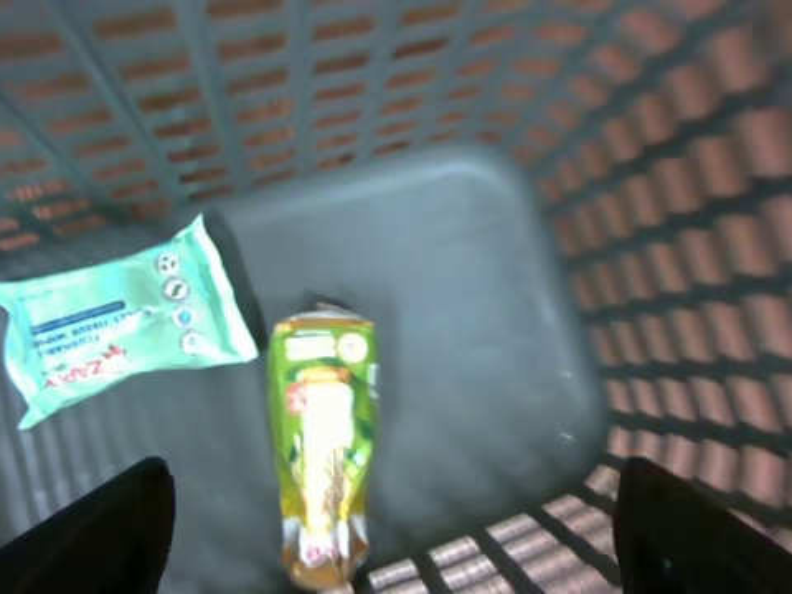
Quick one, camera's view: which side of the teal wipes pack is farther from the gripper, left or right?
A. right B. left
B

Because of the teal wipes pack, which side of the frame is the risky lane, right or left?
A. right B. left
B

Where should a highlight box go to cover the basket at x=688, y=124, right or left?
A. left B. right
B

